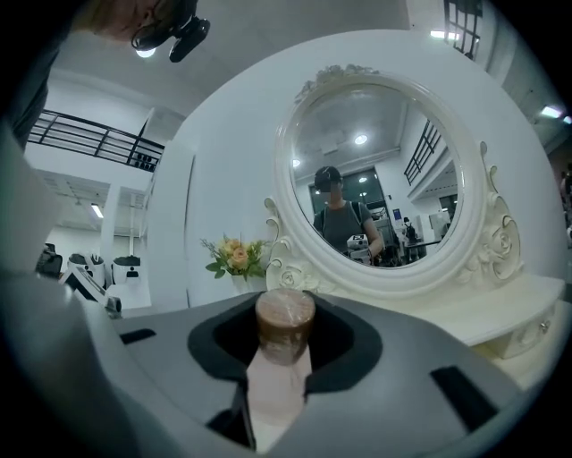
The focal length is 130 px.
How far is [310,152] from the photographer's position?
1.252 ft

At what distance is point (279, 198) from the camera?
1.152 ft

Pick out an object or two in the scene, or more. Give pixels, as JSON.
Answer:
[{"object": "cork lid", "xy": [286, 321]}]

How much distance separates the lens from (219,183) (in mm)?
626

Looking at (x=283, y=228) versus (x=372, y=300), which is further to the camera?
(x=283, y=228)

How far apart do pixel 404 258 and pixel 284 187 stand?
32.9 cm

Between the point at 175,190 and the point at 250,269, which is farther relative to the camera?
the point at 175,190

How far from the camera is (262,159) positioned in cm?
47.2

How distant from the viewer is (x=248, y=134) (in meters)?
0.551

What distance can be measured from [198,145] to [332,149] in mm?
1158

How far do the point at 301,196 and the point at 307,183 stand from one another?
4.4cm

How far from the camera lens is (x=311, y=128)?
0.379m

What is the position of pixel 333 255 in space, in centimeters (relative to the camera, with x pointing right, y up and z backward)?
(10.0, -5.9, -26.8)

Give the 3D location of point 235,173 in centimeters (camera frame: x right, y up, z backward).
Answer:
(-22.3, 24.0, -55.8)

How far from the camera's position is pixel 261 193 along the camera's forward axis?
1.476 feet

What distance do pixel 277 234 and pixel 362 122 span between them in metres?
0.433

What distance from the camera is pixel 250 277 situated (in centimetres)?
39.5

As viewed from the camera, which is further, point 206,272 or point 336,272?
point 206,272
